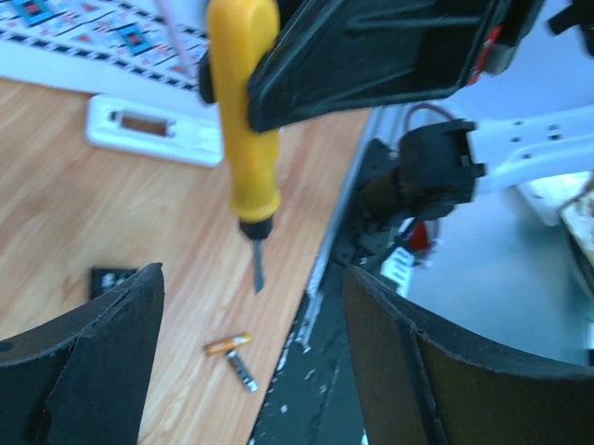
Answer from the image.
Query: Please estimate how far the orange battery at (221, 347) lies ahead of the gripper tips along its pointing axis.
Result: Moving straight along its axis, the tool tip reaches the level of the orange battery at (221, 347) after 6.3 cm.
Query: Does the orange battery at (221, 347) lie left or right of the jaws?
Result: To center on the orange battery at (221, 347), the arm must translate left.
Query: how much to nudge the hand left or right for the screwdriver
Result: Lining my fingers up with the screwdriver takes a sideways move of 0.2 cm to the left.
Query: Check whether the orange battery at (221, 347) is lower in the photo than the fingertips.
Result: Yes.
